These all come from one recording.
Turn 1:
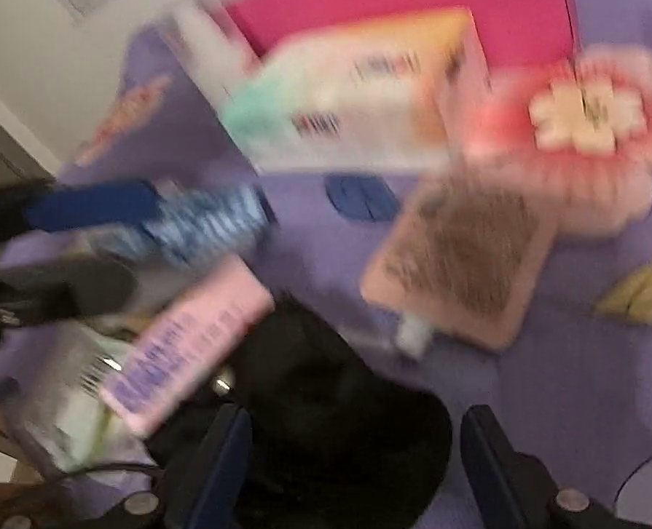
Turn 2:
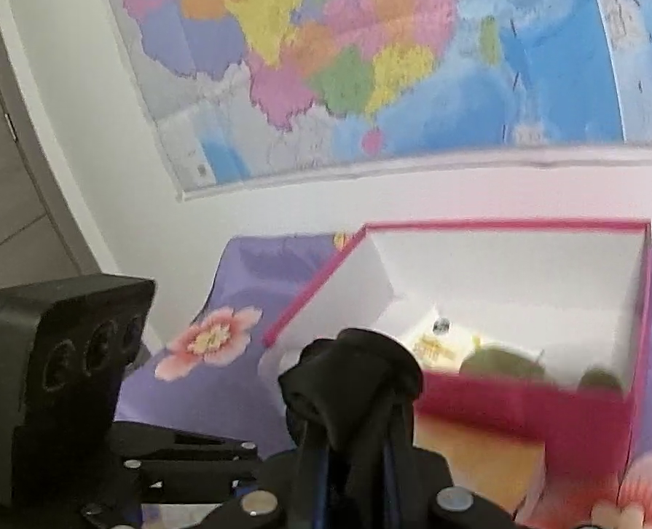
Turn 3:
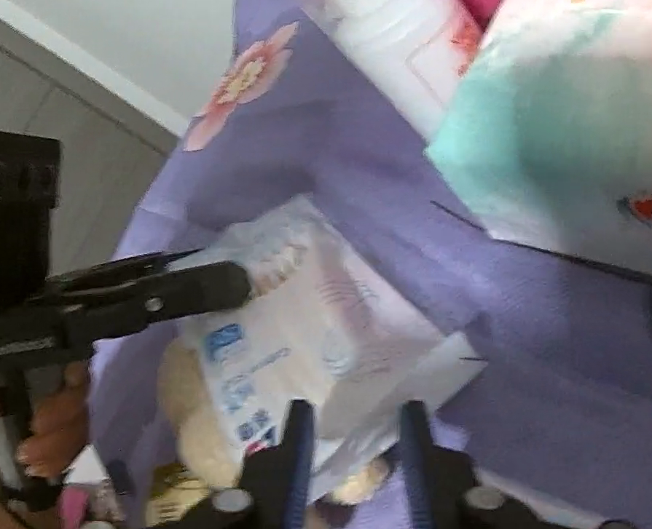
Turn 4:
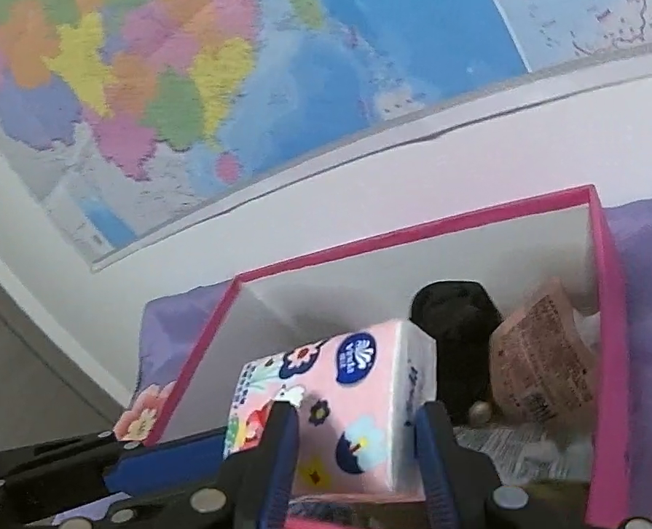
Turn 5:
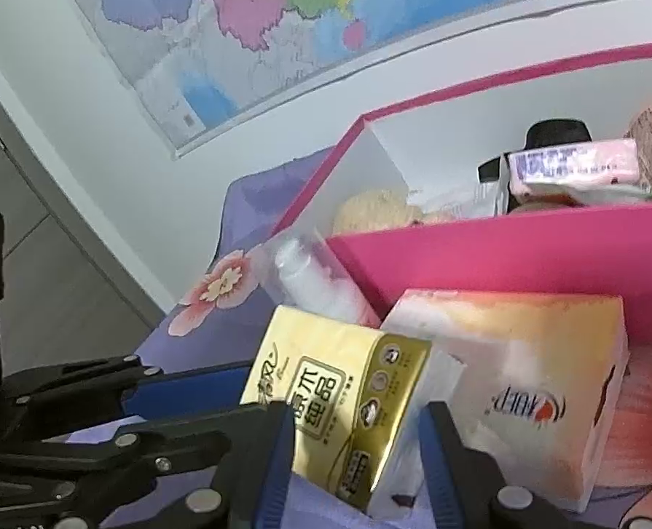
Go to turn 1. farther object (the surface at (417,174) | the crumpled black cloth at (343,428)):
surface at (417,174)
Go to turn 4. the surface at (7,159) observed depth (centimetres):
65
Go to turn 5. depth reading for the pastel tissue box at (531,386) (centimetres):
16
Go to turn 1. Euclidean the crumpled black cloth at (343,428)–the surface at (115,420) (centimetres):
12
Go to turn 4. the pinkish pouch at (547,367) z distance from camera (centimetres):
20
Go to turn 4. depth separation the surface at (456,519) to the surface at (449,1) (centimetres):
15
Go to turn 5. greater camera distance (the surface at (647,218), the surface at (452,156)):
surface at (452,156)
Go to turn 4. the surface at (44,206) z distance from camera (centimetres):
70
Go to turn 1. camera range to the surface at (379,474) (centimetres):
12
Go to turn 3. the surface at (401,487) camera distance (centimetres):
13
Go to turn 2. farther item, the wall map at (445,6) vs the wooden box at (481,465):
wall map
